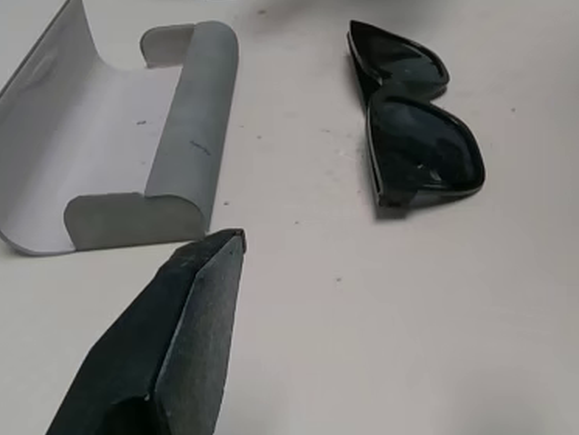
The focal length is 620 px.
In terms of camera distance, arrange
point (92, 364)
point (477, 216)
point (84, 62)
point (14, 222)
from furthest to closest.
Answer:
1. point (84, 62)
2. point (14, 222)
3. point (477, 216)
4. point (92, 364)

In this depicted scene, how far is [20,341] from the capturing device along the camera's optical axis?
0.229 m

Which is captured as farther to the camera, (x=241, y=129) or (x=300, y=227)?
(x=241, y=129)

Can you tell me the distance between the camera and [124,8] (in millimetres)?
438

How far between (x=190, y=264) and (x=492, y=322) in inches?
5.07

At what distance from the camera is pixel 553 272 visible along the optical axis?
208 millimetres

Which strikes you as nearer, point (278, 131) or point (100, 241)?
point (100, 241)

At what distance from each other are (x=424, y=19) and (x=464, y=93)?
0.291 ft

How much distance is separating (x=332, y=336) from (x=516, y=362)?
0.196 ft

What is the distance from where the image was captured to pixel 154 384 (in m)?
0.081

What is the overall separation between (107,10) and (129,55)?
0.079 meters

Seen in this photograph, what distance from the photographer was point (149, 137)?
30.8 centimetres

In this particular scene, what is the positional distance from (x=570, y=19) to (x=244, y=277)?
0.820 feet

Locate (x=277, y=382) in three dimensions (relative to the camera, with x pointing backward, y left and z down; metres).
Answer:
(-0.197, 0.003, 0.052)

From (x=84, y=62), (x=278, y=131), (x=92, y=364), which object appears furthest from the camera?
(x=84, y=62)

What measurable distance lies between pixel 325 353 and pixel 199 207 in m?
0.080

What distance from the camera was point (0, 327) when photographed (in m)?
0.236

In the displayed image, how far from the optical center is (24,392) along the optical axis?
213mm

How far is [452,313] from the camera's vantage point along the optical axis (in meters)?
0.204

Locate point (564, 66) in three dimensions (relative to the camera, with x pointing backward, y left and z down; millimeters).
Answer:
(-302, -144, -80)

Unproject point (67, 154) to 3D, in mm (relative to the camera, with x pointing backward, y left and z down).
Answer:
(-304, 106, -31)

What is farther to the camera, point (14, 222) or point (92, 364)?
point (14, 222)

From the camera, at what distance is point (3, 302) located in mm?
245
